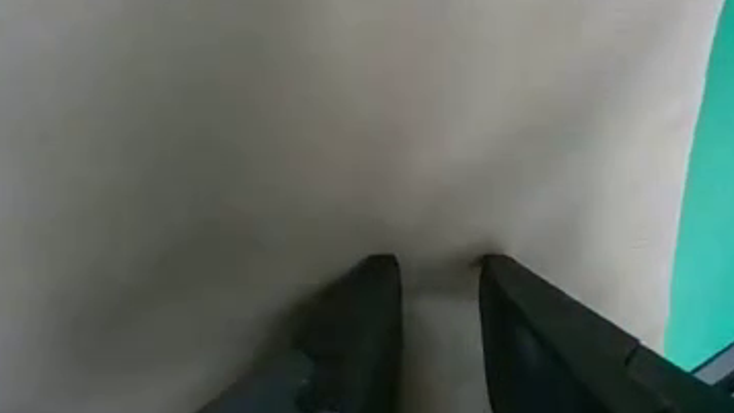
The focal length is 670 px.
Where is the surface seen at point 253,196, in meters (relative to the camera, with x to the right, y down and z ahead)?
(-0.018, -0.002, 0.104)

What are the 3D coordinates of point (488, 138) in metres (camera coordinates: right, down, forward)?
(0.020, -0.011, 0.111)

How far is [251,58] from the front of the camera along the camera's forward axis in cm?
9.6

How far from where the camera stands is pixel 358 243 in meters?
0.11

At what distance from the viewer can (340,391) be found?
63 mm

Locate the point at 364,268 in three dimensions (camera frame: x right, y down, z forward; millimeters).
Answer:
(0, 9, 97)

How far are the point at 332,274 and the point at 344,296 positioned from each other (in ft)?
0.09

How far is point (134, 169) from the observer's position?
9.7 cm

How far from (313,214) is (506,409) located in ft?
0.14

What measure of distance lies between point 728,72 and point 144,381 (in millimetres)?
119

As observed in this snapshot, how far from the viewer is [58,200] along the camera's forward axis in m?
0.10

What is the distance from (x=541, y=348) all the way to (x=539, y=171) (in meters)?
0.05

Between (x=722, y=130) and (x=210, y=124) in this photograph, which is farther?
(x=722, y=130)

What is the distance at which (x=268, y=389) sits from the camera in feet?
0.21

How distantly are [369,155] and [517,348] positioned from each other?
1.54 inches

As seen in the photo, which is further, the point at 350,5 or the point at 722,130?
the point at 722,130

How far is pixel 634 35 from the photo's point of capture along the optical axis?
0.12 m

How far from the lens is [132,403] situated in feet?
0.36

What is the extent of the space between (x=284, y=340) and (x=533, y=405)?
4.9 cm

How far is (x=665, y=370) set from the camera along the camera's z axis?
0.07m
